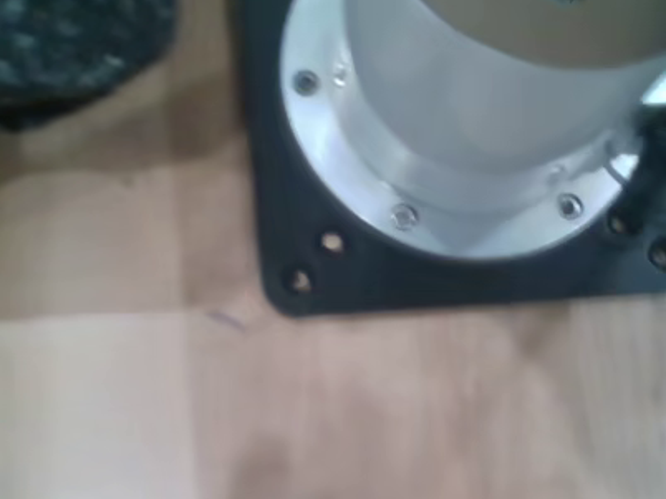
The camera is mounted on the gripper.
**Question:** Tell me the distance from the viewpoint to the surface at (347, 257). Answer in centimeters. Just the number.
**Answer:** 32.7

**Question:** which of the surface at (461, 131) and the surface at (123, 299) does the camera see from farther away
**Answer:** surface at (123, 299)

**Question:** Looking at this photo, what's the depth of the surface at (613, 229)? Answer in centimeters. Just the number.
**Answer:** 32.7

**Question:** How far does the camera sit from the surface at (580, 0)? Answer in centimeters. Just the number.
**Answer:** 18.2

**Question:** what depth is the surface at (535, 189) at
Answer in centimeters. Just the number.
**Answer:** 27.0

